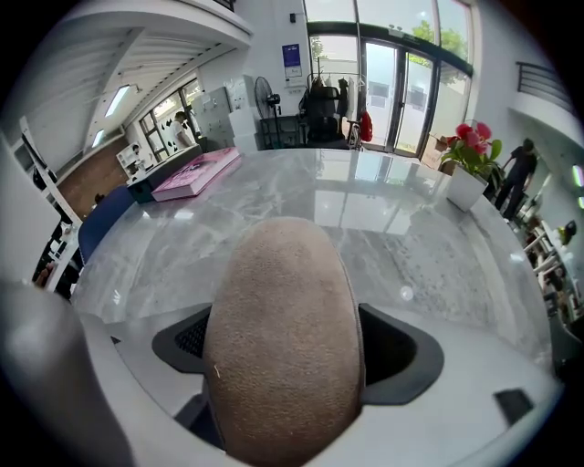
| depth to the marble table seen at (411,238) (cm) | 12.0 |
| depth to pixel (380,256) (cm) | 11.8 |
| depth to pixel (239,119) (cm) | 205.1 |
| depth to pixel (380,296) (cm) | 9.5 |
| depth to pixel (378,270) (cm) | 11.1 |
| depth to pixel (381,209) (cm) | 16.0 |
